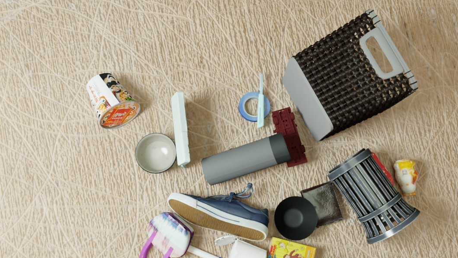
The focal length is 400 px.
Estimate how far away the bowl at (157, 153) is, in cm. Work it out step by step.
Edge pixels: (134, 153), (176, 153)
True size across the line of sight ~ 11.8 cm
Size in the image = 176 - 134 = 42 px
Depth = focal length * true size / size in the image = 400 * 11.8 / 42 = 112.4 cm
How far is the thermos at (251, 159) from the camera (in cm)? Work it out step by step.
Edge pixels: (203, 173), (286, 146)
True size across the line of sight ~ 24.6 cm
Size in the image = sqrt((286 - 203)**2 + (173 - 146)**2) = 87 px
Depth = focal length * true size / size in the image = 400 * 24.6 / 87 = 113.1 cm
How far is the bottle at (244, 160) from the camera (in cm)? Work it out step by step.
Edge pixels: (232, 160), (257, 160)
True size across the line of sight ~ 7.6 cm
Size in the image = 257 - 232 = 25 px
Depth = focal length * true size / size in the image = 400 * 7.6 / 25 = 121.6 cm
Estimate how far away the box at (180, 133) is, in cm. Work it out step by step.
Edge pixels: (177, 91), (183, 166)
True size across the line of sight ~ 21.1 cm
Size in the image = sqrt((183 - 177)**2 + (166 - 91)**2) = 75 px
Depth = focal length * true size / size in the image = 400 * 21.1 / 75 = 112.5 cm
